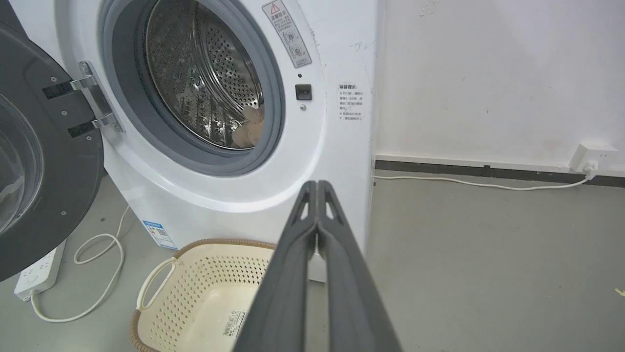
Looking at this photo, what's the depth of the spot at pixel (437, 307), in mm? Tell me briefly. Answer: 531 mm or so.
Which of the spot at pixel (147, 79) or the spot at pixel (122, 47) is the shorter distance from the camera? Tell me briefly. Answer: The spot at pixel (122, 47), it seems.
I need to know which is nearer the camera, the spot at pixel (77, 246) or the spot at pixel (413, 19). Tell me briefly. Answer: The spot at pixel (413, 19) is closer to the camera.
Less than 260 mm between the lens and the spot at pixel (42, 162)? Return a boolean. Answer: False
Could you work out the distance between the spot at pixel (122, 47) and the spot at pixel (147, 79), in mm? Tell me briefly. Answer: 82 mm or so.
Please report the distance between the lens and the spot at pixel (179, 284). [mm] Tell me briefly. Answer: Looks like 530 mm.
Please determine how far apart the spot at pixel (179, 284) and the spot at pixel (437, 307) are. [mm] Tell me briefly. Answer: Around 586 mm.
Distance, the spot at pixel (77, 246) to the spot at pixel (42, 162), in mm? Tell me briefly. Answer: It comes to 586 mm.
